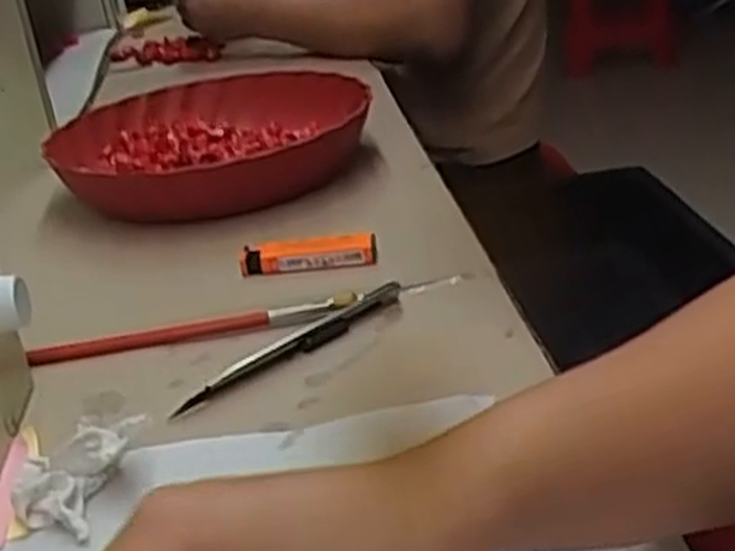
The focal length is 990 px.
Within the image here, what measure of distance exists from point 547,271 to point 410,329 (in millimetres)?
646

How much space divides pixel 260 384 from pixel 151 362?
0.241 ft

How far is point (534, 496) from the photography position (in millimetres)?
263

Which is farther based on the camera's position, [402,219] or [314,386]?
[402,219]

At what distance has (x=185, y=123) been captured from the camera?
2.572 feet

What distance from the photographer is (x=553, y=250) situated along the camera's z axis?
43.94 inches

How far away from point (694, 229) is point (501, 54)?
1.043 ft

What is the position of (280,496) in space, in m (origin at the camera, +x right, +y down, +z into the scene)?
(-0.021, 0.053, 0.238)

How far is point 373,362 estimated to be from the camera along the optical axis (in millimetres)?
482

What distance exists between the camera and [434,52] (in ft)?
3.443

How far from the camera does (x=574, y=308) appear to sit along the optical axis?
1.160 metres

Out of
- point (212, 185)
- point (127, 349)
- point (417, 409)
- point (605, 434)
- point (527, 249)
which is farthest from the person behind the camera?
point (527, 249)

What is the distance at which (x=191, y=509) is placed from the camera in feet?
0.748

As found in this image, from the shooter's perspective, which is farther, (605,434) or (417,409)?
(417,409)

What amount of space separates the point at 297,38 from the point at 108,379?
2.410 feet

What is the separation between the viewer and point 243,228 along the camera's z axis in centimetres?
67.3

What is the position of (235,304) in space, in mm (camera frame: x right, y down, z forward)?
(-79, 17, 596)

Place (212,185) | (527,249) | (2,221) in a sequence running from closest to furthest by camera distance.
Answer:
(212,185), (2,221), (527,249)

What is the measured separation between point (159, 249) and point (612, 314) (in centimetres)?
68.8

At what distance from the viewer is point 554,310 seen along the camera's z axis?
1152mm

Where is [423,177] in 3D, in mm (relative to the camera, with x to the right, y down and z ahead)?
(41, -71, 720)

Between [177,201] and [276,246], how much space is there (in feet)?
0.395

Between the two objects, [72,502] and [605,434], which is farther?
[72,502]
